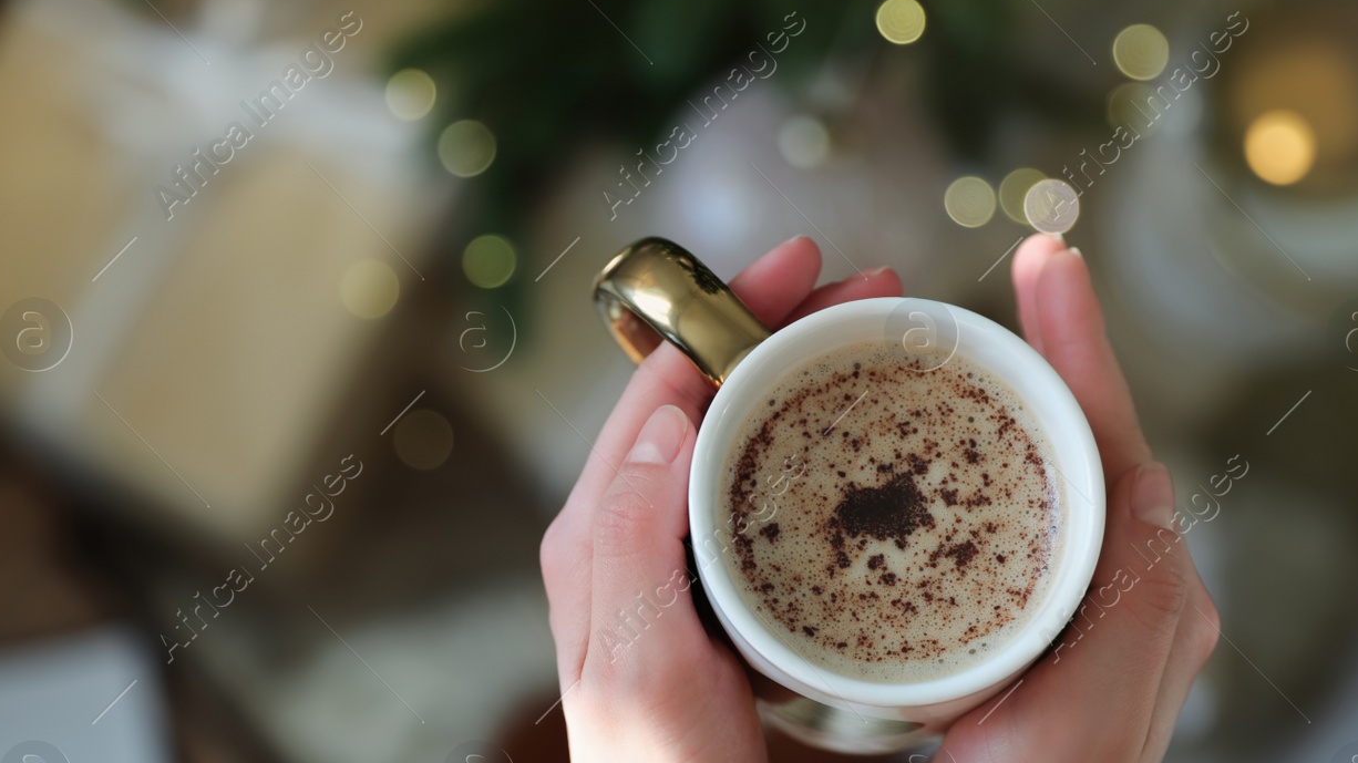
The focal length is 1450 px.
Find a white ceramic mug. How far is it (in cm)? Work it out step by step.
Location: (744, 382)
Edges: (652, 237), (1000, 691)
Span in the image = √((1000 - 652)² + (691 - 237)²) = 572 px
Real span ≈ 11.5 cm
Depth = focal length × real span / span in the image = 1450 × 11.5 / 572 = 29.2 cm
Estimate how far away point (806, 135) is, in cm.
45.4
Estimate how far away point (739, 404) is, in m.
0.290
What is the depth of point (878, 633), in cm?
29.3
